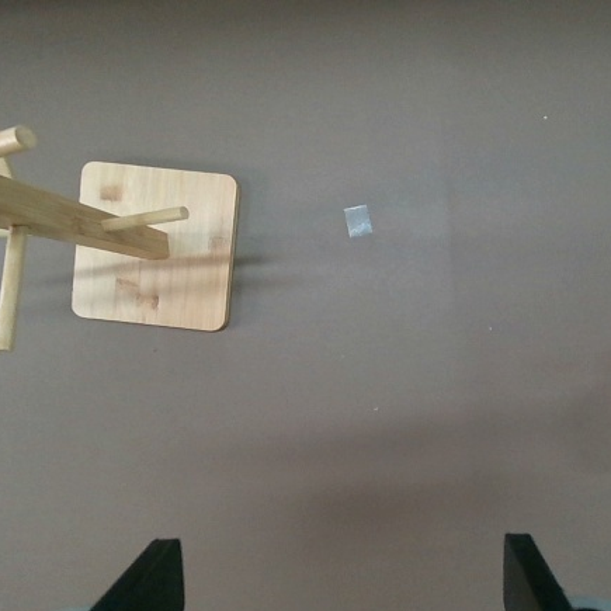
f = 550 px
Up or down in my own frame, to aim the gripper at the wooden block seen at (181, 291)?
Up.

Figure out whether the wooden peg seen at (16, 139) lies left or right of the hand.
Left.

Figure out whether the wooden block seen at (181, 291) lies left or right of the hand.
Left.

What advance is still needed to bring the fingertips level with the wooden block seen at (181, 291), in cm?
39.8 cm.

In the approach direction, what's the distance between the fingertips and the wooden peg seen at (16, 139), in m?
0.077 m.

